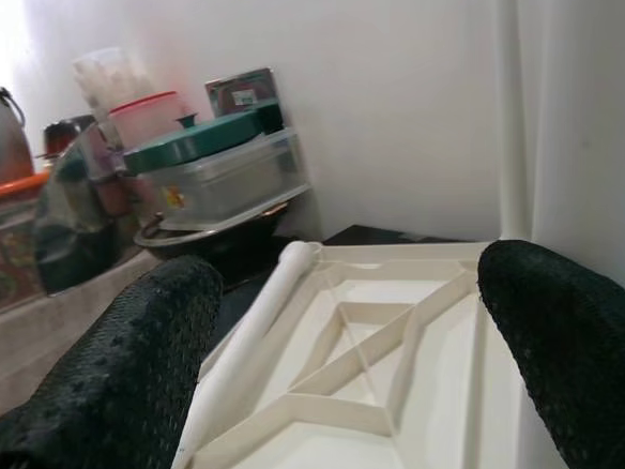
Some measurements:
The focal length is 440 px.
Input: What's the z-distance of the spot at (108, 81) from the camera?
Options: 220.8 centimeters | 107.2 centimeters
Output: 107.2 centimeters
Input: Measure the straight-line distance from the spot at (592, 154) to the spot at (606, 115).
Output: 0.8 centimeters
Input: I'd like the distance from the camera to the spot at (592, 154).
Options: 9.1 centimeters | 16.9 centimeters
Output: 9.1 centimeters
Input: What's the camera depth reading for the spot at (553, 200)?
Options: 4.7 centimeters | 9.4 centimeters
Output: 9.4 centimeters
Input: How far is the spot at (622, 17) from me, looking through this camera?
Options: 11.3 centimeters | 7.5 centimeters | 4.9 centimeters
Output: 7.5 centimeters
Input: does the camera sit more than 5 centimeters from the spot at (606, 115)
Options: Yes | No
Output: Yes
